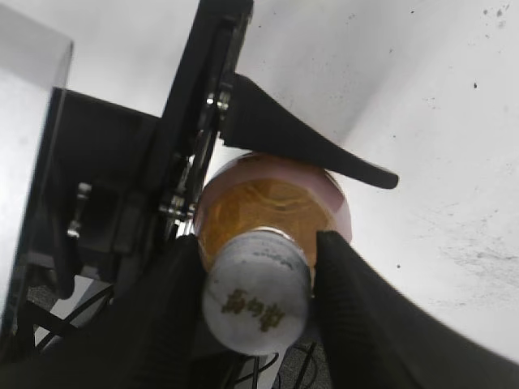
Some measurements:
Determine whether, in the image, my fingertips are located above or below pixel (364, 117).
below
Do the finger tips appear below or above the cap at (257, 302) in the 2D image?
above
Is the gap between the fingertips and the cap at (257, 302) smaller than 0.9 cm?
no
